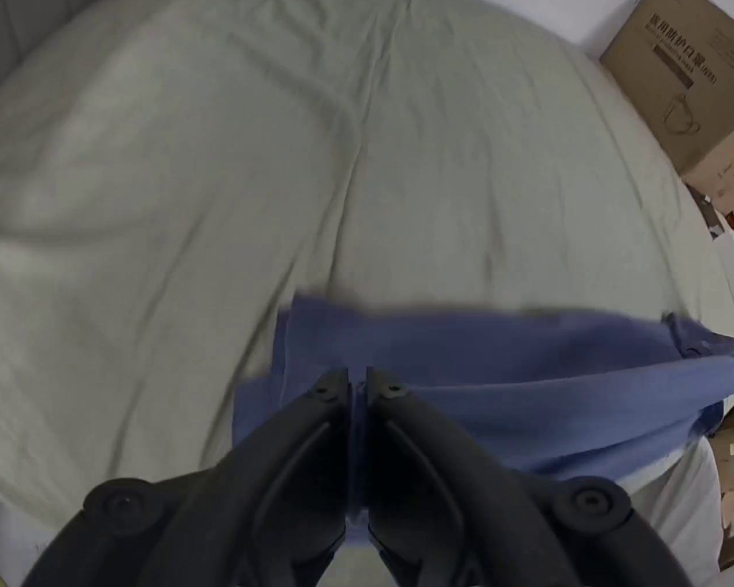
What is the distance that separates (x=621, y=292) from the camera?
0.326m

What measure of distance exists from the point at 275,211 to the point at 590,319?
0.313m

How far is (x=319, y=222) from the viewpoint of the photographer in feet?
0.815

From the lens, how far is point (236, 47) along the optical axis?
30.4cm

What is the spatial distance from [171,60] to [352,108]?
233 mm

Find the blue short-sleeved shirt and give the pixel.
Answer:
[507, 368]

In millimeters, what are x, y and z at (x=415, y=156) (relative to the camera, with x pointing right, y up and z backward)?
(49, 134, -303)

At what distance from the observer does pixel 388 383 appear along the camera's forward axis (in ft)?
0.329

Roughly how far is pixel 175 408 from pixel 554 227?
1.266 ft

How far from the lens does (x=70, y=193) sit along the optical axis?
193mm

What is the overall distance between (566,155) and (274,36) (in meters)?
0.448

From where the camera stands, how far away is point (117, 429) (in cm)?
15.7

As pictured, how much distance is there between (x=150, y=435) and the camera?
0.163 meters

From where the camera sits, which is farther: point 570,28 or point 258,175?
point 570,28

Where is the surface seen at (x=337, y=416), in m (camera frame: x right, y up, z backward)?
(-0.008, -0.035, -0.089)

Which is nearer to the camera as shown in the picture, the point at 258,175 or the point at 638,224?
the point at 258,175

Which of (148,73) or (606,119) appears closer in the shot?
(148,73)

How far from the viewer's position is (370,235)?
10.09 inches
